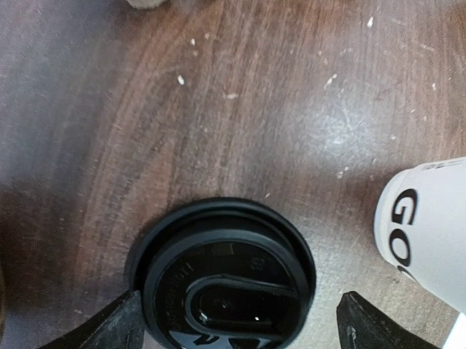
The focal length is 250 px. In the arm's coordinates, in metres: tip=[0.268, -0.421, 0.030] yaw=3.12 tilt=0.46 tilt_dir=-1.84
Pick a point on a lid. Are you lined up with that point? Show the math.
Lid: pixel (223, 270)
Where the gripper would land: (241, 305)
Error right in the picture ≈ -0.007 m
Error up in the picture ≈ 0.017 m
Picture right, in the arm's axes = (cos(yaw), sin(yaw)) = (cos(3.12), sin(3.12)) = (-1.000, 0.022)
Picture up, in the arm's axes = (-sin(yaw), cos(yaw)) = (-0.022, -1.000)
Move = error right × picture right + error up × picture up = -0.007 × (-1.000, 0.022) + 0.017 × (-0.022, -1.000) = (0.007, -0.017) m
New position = tip + move = (0.268, -0.421) + (0.007, -0.017) = (0.275, -0.438) m
Length of the move = √(0.007² + (-0.017)²) = 0.018 m
Lined up (within 0.02 m)? 0.018 < 0.02, so yes
